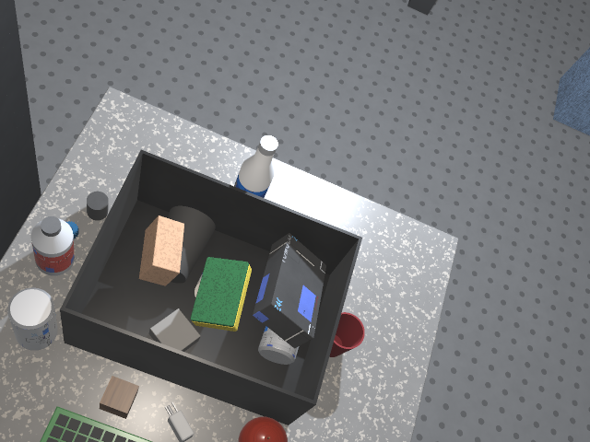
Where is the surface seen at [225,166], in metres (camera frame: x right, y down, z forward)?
(-0.138, -0.109, 1.377)

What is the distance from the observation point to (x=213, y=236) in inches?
51.17

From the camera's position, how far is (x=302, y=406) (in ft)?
3.488

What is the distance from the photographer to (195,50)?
7.897ft

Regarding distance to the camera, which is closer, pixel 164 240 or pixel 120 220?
pixel 164 240

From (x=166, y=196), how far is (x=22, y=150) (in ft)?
1.935

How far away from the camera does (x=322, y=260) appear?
4.213 feet

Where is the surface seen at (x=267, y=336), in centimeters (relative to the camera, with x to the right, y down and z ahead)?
(-4.6, 19.7, 118.5)

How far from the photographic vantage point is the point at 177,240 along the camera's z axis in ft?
3.717

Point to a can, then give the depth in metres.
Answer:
(33, 319), 1.034 metres

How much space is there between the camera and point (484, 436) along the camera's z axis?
80.69 inches

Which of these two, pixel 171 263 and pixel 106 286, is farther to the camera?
pixel 106 286

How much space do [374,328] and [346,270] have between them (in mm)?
179

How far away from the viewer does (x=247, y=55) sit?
2454mm

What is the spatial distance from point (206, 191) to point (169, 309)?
8.55 inches

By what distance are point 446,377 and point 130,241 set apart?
1218 millimetres

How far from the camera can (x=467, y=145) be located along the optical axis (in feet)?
8.303

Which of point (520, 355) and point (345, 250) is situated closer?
point (345, 250)
